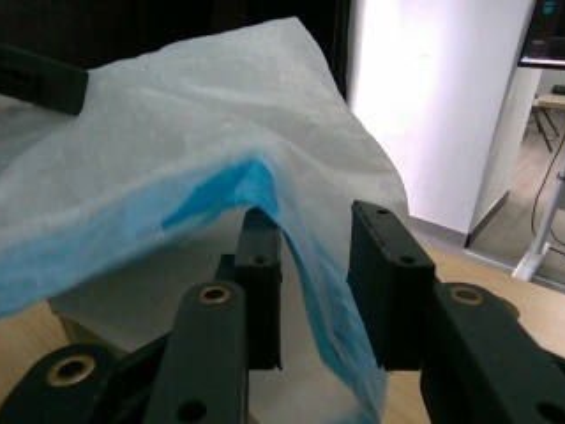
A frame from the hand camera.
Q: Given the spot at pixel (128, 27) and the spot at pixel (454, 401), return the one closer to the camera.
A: the spot at pixel (454, 401)
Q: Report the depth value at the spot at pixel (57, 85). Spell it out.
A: eighteen centimetres
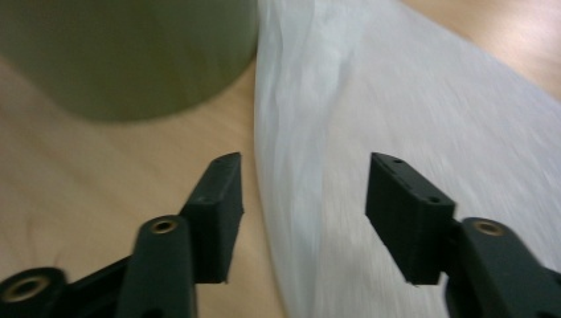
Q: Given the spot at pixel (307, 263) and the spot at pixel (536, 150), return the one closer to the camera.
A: the spot at pixel (307, 263)
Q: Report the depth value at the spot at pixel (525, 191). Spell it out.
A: fifteen centimetres
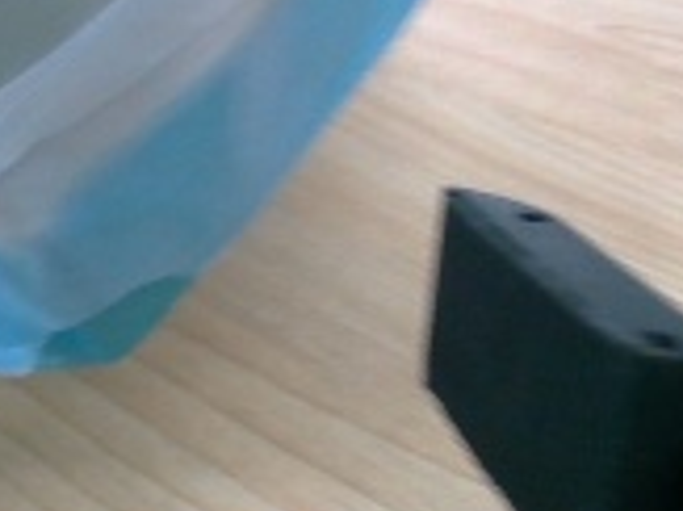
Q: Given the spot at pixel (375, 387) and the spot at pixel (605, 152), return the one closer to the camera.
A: the spot at pixel (375, 387)
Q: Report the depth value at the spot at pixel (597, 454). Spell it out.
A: eight centimetres
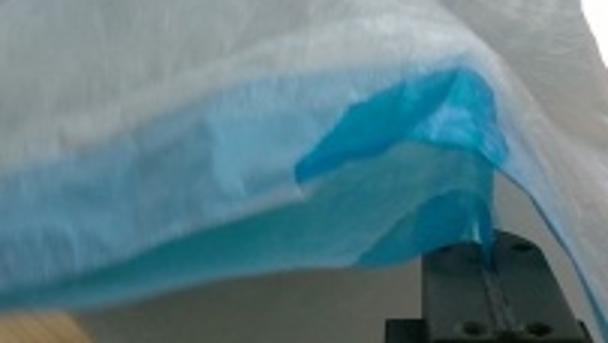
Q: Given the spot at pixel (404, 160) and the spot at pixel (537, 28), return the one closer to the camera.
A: the spot at pixel (404, 160)
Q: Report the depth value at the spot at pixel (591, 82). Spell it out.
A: sixteen centimetres
